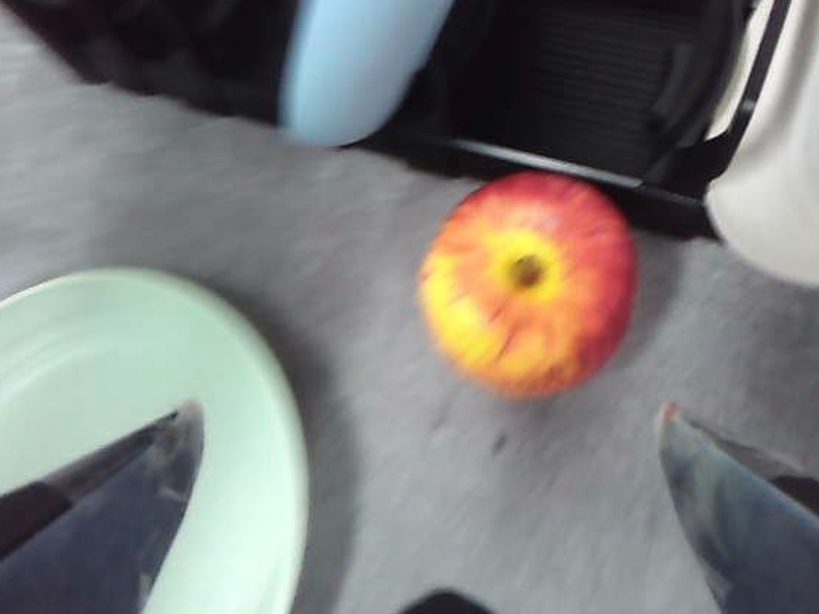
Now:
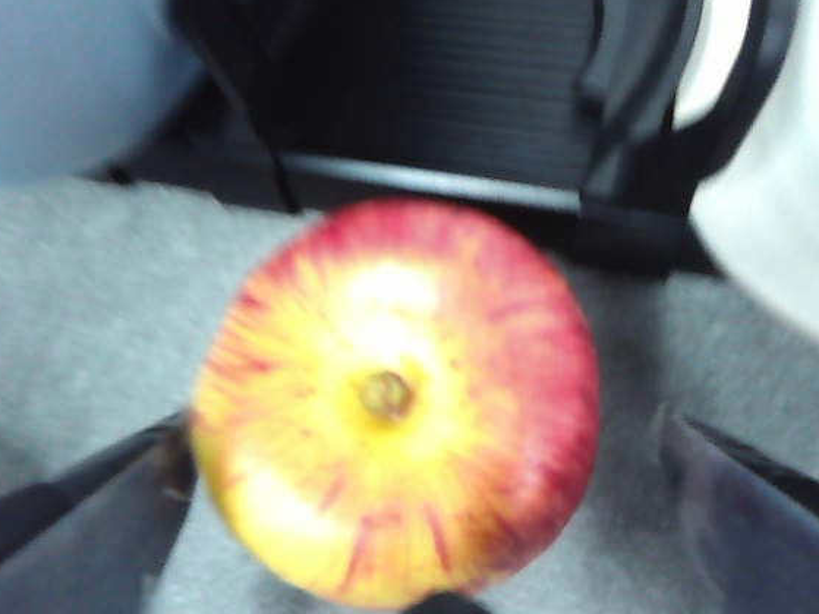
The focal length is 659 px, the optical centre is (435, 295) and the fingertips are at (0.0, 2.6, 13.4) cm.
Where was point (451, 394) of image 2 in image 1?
[562, 269]
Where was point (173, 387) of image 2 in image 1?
[370, 276]
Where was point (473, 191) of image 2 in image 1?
[574, 172]
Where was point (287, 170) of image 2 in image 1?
[460, 149]
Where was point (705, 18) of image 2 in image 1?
[738, 69]
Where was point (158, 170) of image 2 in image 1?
[371, 143]
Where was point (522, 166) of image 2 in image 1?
[607, 159]
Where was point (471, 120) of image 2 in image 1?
[577, 128]
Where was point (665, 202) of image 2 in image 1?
[693, 193]
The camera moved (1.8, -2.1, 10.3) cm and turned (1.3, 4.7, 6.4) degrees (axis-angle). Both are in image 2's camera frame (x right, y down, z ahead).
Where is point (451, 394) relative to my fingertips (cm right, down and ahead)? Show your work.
Same point in image 1: (562, 269)
Lens distortion: small
With the camera's turn undone = (562, 269) rotated by (-1.3, -4.7, -6.4) degrees = (504, 273)
Disparity in y = 273 - 394 = -121 px
Pixels from centre = 273 - 295 = -22 px
Depth = (focal length × move down - pixels from centre × move ahead) / disparity = (659 × (-2.1) - (-22) × 10.3) / (-121) = (-1383.9 - (-226.6)) / (-121) = -1157.3 / (-121) = 9.6 cm
Right of the camera = (x - centre x) × depth / focal length = (451 - 435) × 9.6 / 659 = 0.2 cm
Down from the camera = (y - centre y) × depth / focal length = (394 - 295) × 9.6 / 659 = 1.4 cm
From the fingertips = (right, down, depth) - fingertips = (0.2, 1.4, 9.6) - (0.0, 2.6, 13.4) = (0.2, -1.2, -3.8) cm
Between the fingers? no
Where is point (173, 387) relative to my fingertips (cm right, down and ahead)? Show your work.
Same point in image 1: (370, 276)
Lens distortion: small
With the camera's turn undone = (370, 276) rotated by (-1.3, -4.7, -6.4) degrees = (314, 301)
Disparity in x = 314 - 173 = 141 px
Pixels from centre = 314 - 435 = -121 px
Depth = (focal length × move right - pixels from centre × move ahead) / disparity = (659 × 1.8 - (-121) × 10.3) / 141 = (1186.2 - (-1246.3)) / 141 = 2432.5 / 141 = 17.3 cm
Right of the camera = (x - centre x) × depth / focal length = (173 - 435) × 17.3 / 659 = -6.9 cm
Down from the camera = (y - centre y) × depth / focal length = (387 - 295) × 17.3 / 659 = 2.4 cm
From the fingertips = (right, down, depth) - fingertips = (-6.9, 2.4, 17.3) - (0.0, 2.6, 13.4) = (-6.9, -0.2, 3.9) cm
Between the fingers? no
